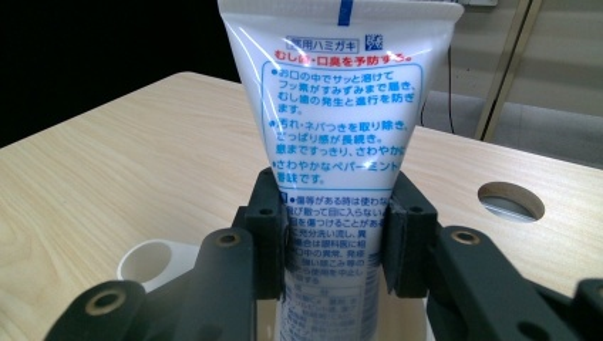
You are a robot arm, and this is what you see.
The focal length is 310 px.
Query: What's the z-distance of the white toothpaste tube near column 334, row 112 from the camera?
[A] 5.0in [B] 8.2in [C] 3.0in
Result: C
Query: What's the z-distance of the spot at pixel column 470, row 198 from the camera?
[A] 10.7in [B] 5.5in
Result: A
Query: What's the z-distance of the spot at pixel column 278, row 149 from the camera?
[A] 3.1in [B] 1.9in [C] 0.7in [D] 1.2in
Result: A
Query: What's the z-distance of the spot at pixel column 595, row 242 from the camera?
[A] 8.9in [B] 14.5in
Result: A
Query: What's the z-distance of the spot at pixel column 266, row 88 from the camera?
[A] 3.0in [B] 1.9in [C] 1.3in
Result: A
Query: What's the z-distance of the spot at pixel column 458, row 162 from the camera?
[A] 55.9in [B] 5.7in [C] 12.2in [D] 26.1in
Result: C
